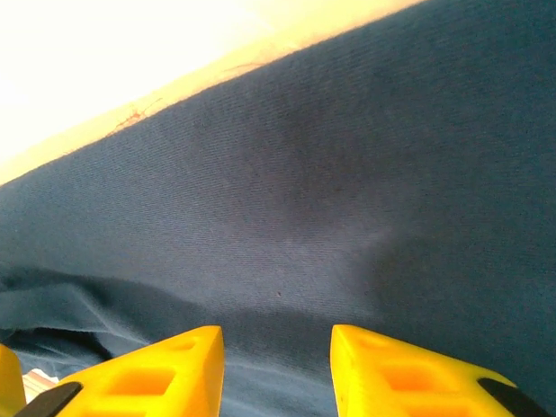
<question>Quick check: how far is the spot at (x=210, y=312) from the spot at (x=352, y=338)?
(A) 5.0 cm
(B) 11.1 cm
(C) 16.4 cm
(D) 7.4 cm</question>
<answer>D</answer>
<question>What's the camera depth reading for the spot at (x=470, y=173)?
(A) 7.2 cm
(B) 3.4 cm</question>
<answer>A</answer>
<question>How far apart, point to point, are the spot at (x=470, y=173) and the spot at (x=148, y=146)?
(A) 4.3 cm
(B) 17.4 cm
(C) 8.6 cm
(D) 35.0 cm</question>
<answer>C</answer>
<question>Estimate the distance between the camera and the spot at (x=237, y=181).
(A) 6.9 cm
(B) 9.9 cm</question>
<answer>B</answer>
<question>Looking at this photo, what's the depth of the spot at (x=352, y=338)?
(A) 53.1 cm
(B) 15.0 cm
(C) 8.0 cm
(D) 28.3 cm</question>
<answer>C</answer>
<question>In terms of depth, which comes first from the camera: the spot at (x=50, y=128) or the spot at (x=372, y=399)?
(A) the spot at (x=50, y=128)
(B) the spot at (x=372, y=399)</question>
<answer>B</answer>
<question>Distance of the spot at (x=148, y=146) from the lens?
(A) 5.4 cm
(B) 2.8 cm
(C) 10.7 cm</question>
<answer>C</answer>
